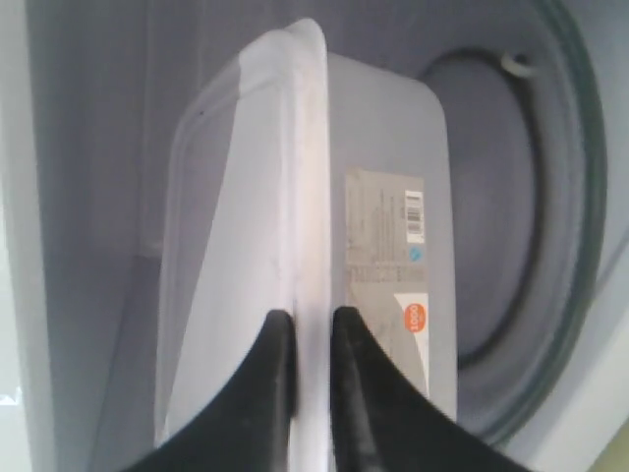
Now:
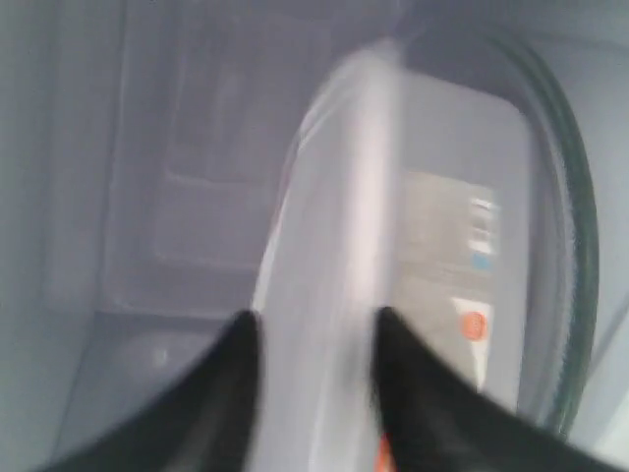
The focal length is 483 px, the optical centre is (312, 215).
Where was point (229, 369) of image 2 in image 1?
on the gripper
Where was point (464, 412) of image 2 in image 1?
on the gripper
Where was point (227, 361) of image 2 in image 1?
on the gripper
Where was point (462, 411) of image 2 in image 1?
on the gripper
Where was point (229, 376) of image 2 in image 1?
on the gripper
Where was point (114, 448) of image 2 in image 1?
on the gripper
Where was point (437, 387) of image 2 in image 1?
on the gripper
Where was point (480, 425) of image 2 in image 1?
on the gripper
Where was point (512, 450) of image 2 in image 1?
on the gripper
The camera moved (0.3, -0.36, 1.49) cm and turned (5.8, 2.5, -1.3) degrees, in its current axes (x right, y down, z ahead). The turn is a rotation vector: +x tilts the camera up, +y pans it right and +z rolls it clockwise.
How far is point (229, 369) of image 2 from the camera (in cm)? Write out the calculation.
In image 1: it moves with the camera, so can't triangulate
Depth: about 8.6 cm
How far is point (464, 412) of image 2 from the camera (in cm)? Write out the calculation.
In image 1: it moves with the camera, so can't triangulate
Depth: about 7.1 cm
